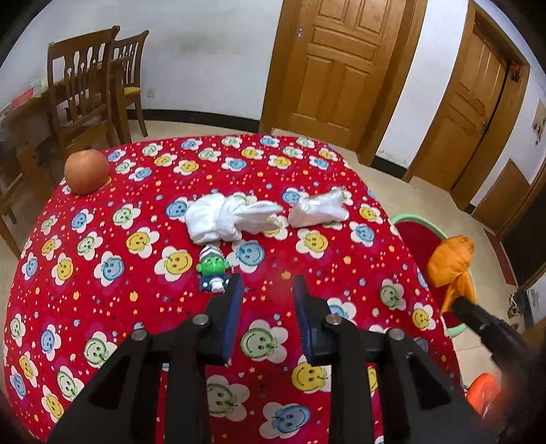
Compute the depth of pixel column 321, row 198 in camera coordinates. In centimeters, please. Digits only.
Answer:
22.9
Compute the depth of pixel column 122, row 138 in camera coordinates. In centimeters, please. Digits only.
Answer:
101.5
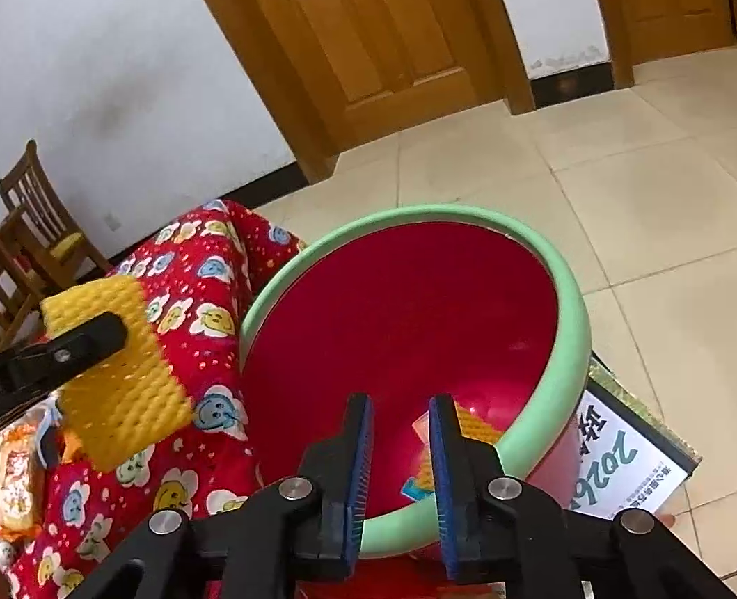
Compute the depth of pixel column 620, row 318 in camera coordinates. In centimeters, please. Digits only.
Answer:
74.2
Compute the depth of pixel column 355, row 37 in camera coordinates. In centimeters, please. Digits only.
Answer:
151.5
